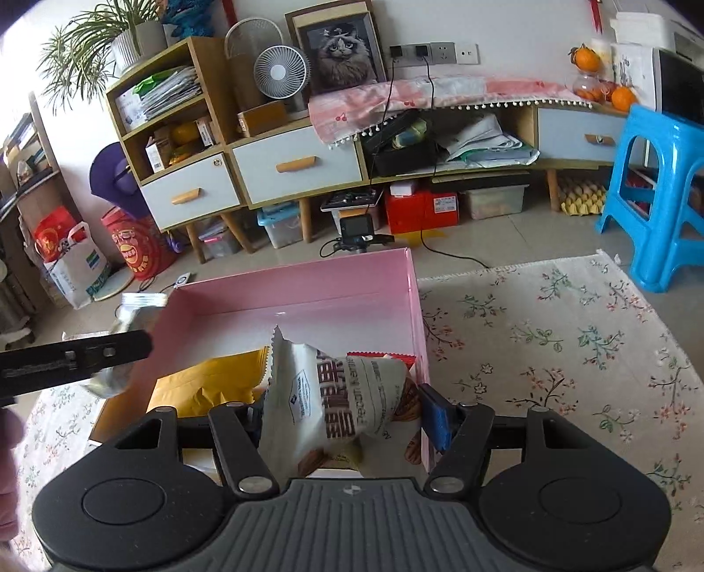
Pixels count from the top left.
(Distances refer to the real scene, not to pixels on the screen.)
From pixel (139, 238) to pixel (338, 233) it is 0.832 m.
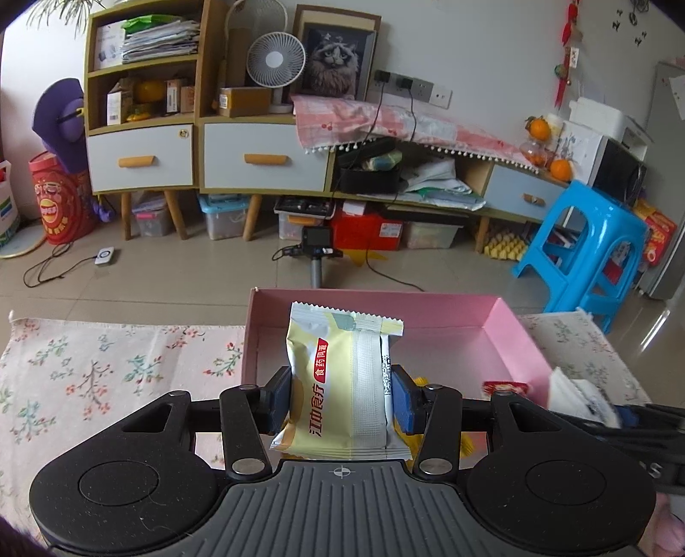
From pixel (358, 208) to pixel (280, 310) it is 0.783 m.
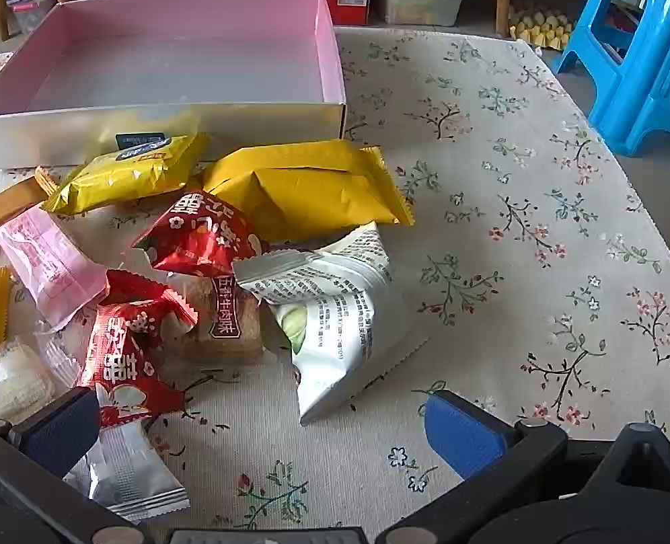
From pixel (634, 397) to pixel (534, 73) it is 0.333 m.
